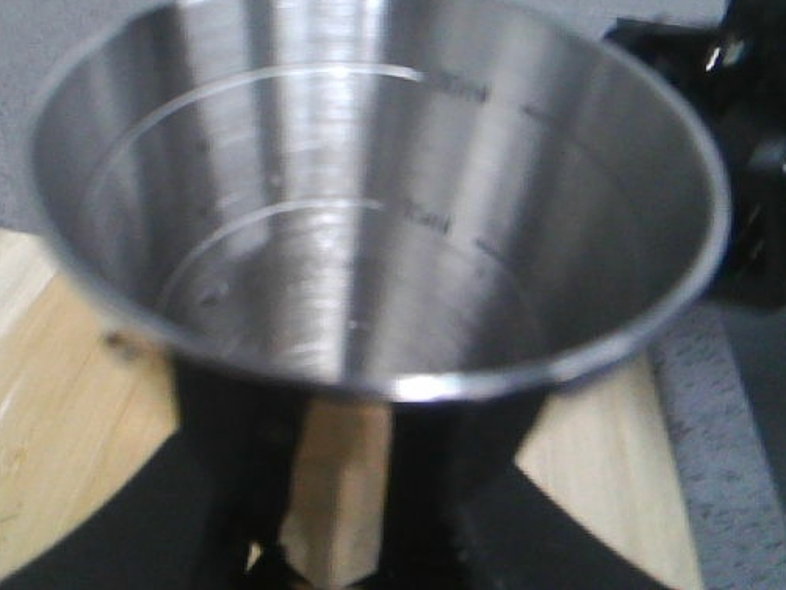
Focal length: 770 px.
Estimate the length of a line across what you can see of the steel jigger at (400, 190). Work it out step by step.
True size ~ 6.5 cm
Edges: (33, 127), (724, 247)
Size in pixels = sqrt((724 - 33)**2 + (247 - 127)**2) = 701 px
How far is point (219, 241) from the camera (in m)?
0.115
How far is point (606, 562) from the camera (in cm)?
6.1
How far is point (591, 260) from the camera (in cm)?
9.8
